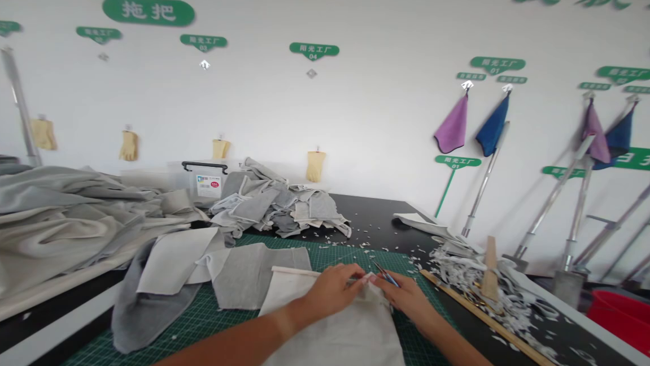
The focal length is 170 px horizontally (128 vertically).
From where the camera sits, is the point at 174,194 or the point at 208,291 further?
the point at 174,194

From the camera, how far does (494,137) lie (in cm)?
121.5

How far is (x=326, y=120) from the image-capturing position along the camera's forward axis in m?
1.24

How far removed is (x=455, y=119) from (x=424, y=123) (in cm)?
19.8

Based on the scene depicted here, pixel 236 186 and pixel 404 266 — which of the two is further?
pixel 236 186

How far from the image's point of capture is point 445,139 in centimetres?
122.5

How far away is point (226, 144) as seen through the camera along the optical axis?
1.36 metres

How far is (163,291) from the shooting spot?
0.35 m

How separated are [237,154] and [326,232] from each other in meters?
1.11

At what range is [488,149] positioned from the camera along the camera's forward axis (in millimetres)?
1243

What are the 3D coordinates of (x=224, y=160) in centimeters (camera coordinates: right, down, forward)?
(-79.9, -23.5, 135.2)

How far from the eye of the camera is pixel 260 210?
0.69 meters

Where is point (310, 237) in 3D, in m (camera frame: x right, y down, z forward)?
(-0.055, 0.272, 0.659)

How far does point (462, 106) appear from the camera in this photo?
3.776 ft

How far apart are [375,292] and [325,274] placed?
0.12 m

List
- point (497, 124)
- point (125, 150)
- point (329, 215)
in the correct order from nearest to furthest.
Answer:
point (329, 215) → point (497, 124) → point (125, 150)

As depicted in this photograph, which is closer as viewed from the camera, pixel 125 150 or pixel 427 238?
pixel 427 238

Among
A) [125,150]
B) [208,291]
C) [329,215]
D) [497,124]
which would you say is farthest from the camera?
[125,150]

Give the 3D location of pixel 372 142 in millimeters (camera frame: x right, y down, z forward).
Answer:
(340, -387, 1257)

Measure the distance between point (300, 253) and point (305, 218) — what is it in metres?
0.20

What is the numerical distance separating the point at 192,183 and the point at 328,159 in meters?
0.85

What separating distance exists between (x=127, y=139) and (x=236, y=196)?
1.71 metres

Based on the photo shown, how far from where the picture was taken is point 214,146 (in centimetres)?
138.7
